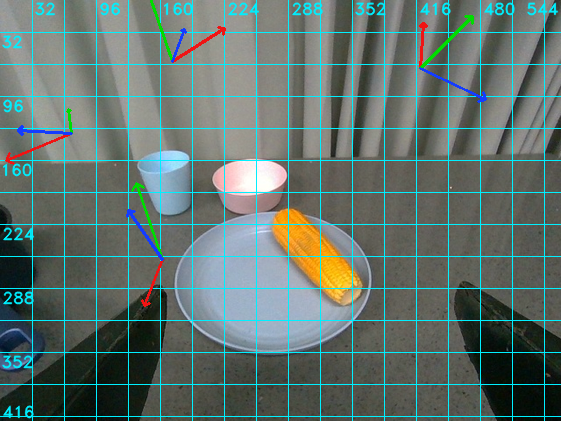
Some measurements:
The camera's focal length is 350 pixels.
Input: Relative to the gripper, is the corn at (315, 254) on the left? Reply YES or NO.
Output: NO
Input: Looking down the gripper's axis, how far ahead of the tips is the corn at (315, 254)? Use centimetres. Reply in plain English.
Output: The corn at (315, 254) lies ahead of the gripper tips, along the gripper axis, by 25.3 cm.
